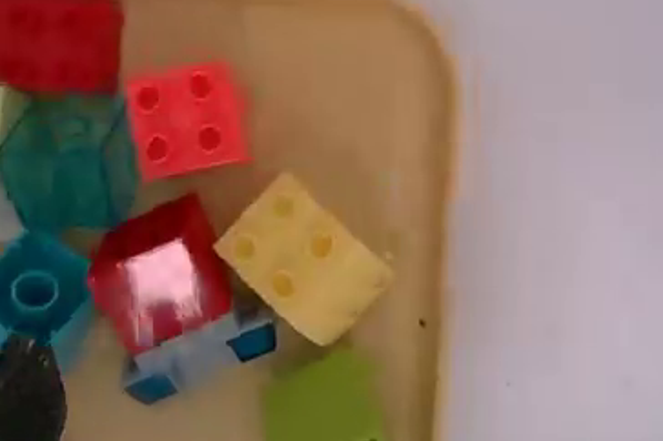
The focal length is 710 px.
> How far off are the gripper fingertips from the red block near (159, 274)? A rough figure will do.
14 cm.
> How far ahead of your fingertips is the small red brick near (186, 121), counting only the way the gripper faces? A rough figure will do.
13 cm.
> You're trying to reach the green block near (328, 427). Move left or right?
Left.
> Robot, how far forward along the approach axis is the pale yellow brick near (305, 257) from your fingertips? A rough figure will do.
11 cm.
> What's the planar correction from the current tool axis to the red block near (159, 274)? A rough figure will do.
Left: 7 cm; down: 6 cm.
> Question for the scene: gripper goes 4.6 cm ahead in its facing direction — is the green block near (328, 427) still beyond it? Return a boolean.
True
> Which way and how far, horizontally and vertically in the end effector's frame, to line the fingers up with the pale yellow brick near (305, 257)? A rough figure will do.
Left: 3 cm; down: 6 cm.
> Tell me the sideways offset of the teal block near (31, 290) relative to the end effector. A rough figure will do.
Left: 11 cm.
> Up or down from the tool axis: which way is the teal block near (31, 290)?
Down.
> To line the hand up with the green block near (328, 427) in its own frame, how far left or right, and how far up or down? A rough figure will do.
Left: 2 cm; down: 10 cm.
